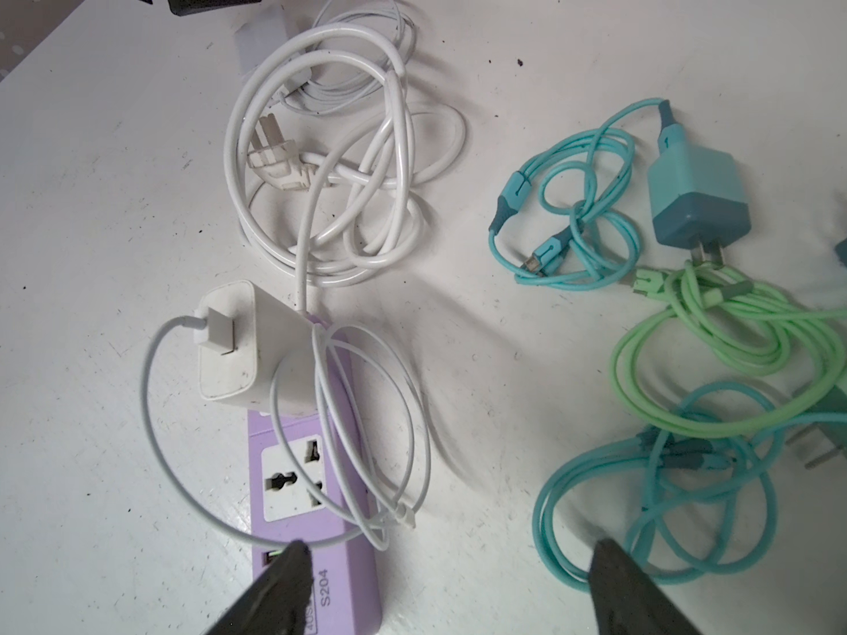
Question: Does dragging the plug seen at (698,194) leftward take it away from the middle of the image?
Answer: no

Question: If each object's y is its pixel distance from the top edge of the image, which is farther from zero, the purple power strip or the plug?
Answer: the purple power strip

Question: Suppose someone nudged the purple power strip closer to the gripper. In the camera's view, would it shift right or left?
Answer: right

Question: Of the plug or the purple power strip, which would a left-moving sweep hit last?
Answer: the purple power strip

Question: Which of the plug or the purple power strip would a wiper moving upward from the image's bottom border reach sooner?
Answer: the purple power strip

